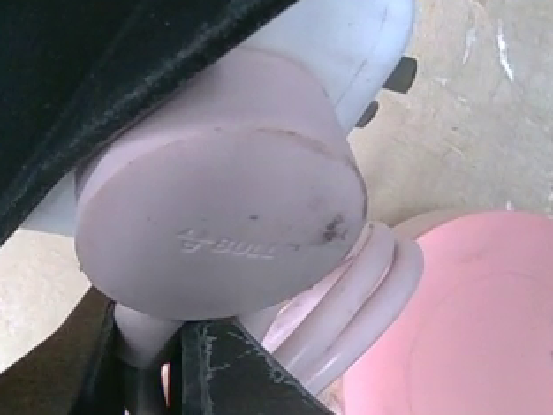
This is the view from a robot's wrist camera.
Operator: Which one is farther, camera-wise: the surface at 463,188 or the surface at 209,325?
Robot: surface at 463,188
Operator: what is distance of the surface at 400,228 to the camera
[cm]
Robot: 28.3
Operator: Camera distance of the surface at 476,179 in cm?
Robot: 28.5
